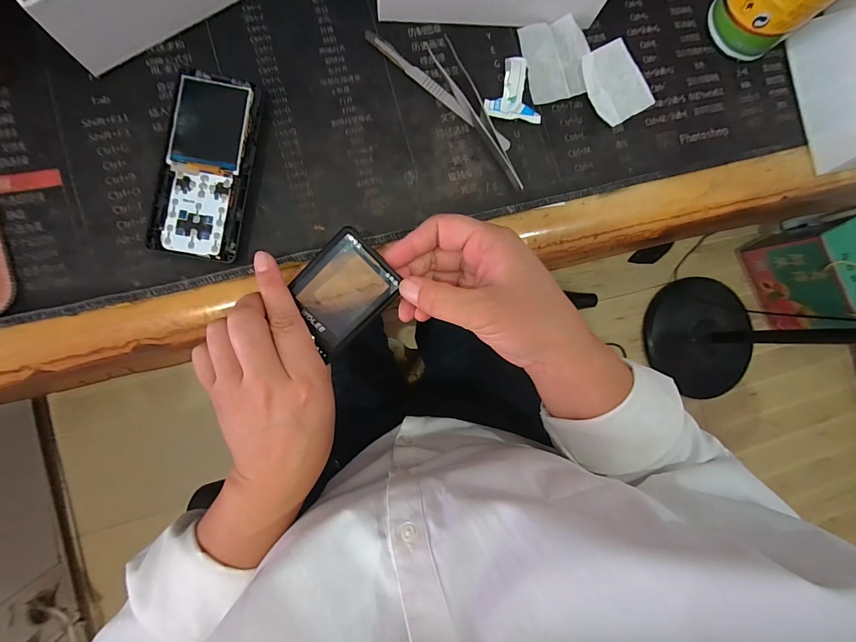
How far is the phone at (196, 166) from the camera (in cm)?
24.3
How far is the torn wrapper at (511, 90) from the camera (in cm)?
28.1
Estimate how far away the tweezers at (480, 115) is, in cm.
27.4
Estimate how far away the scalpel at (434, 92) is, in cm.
27.4
